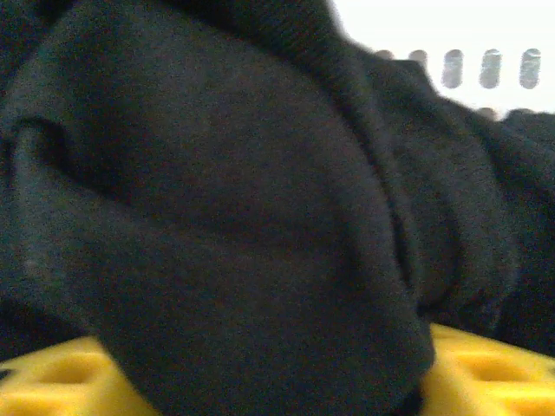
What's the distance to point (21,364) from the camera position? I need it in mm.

From the viewpoint of this photo, point (21,364) is 67 mm away.

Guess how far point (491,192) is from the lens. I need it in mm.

Point (491,192) is at a depth of 80 mm.

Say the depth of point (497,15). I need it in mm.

In camera coordinates, point (497,15) has a depth of 94 mm.

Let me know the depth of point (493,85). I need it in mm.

The depth of point (493,85) is 95 mm.

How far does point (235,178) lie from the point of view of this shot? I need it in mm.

The camera sees point (235,178) at a depth of 64 mm.

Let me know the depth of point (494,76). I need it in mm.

Seen from the camera, point (494,76) lies at a depth of 95 mm.

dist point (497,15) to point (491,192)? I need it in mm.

Between point (497,15) and point (491,192), the distance is 53 mm.

